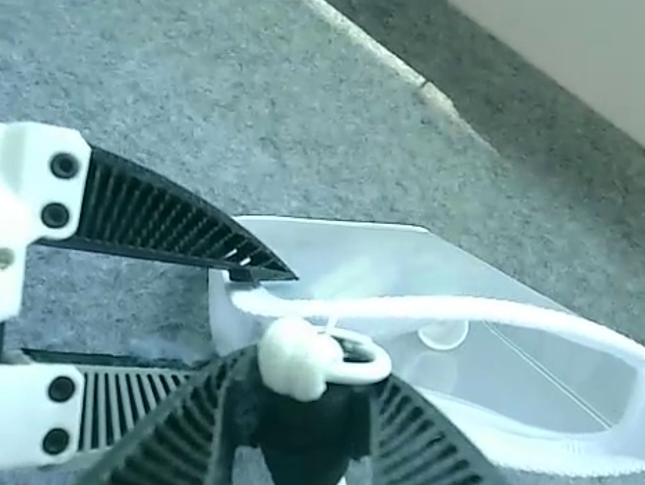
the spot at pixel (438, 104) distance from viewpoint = 44.3 centimetres
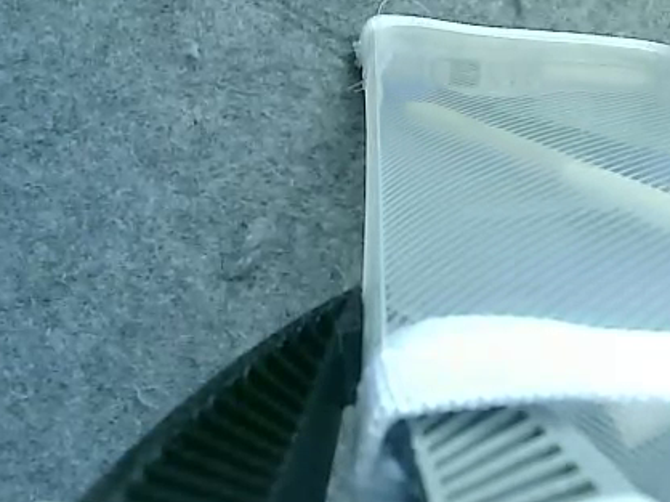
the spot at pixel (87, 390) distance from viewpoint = 27.7 centimetres
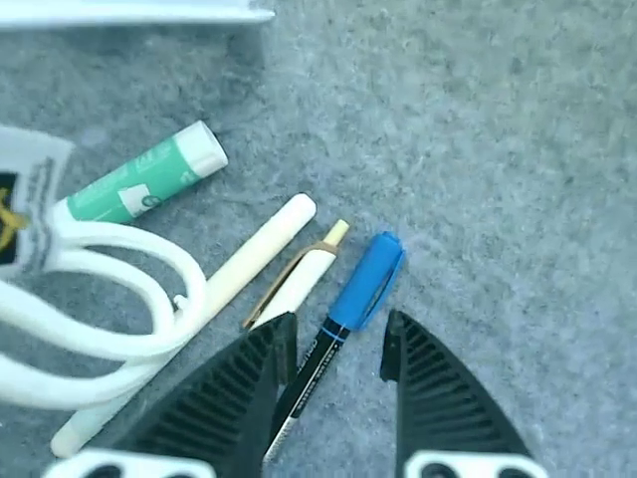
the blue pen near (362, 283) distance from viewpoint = 17.2 centimetres
